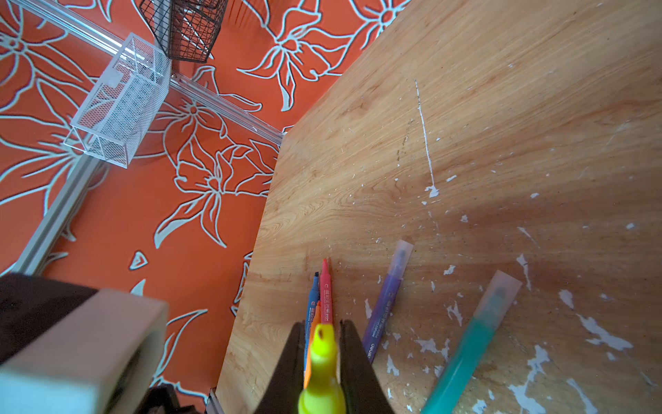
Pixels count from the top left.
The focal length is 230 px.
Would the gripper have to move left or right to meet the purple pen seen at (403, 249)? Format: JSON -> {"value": "right"}
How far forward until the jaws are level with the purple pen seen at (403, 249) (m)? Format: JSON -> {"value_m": 0.129}
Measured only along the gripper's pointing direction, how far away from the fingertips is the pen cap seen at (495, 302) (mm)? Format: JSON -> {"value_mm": 50}
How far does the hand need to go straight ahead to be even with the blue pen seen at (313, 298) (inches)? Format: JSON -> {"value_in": 7.1}
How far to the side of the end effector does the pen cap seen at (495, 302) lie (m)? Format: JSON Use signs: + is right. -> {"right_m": 0.121}
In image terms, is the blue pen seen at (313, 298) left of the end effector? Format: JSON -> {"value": true}
